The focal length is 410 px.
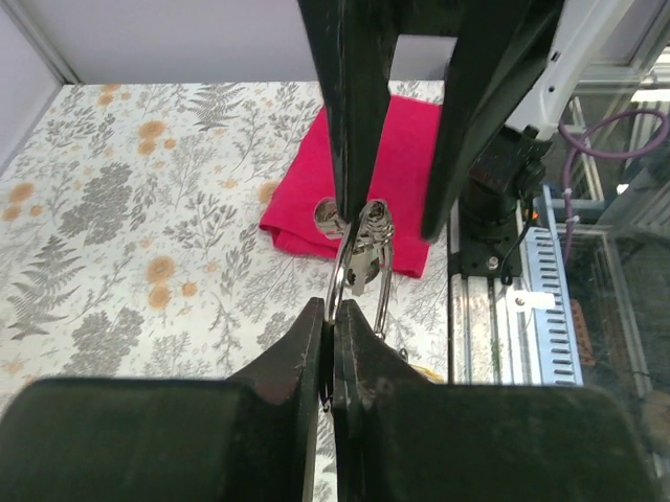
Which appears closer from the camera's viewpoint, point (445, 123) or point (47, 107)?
point (445, 123)

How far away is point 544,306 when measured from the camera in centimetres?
45.7

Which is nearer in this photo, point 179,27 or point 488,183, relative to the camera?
point 488,183

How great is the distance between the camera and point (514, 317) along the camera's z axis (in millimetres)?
454

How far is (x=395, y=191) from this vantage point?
1.755 ft

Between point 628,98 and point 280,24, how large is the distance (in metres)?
0.57

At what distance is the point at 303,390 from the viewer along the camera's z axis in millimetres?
68

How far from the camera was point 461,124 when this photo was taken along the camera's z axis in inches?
4.31

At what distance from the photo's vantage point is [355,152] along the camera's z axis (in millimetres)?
129

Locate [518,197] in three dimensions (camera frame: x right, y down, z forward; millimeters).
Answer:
(193, -63, 432)

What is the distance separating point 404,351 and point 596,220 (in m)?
0.31

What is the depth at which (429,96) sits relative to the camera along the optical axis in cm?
65.0

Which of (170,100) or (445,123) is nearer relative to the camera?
(445,123)

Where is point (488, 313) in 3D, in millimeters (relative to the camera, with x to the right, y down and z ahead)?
(171, 64, 460)

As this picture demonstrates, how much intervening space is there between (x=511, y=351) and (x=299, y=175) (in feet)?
1.14

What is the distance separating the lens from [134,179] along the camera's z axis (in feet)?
2.04

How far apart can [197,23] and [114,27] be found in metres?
0.15
